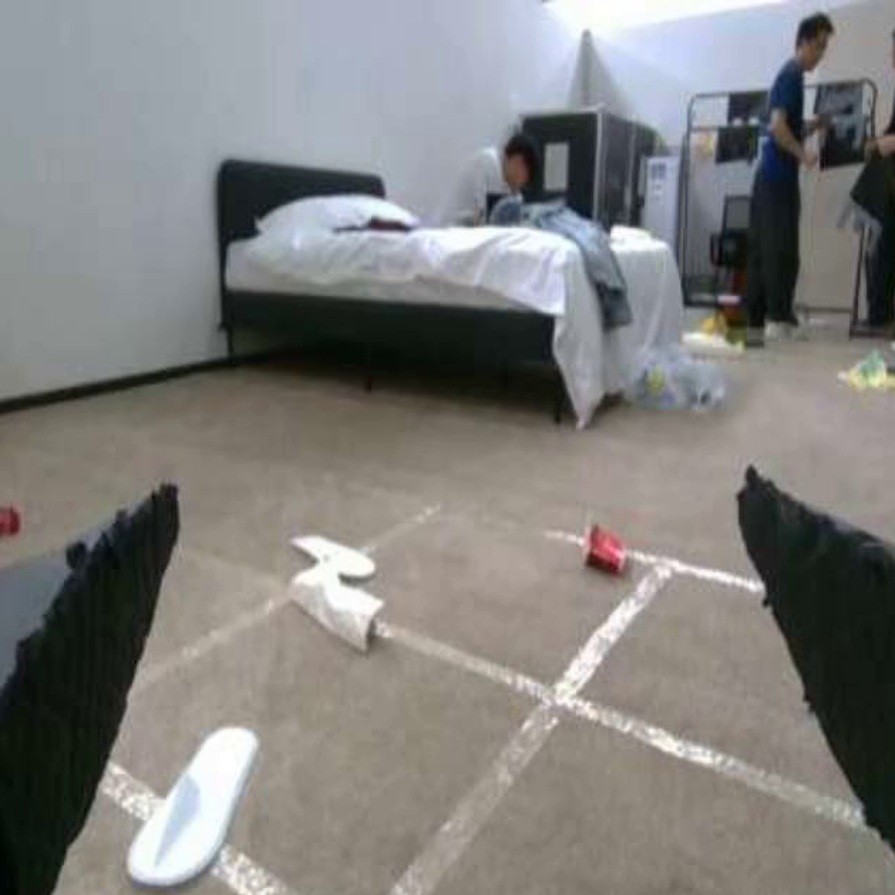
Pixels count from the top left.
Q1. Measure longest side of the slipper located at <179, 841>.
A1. It comes to about 256 mm.

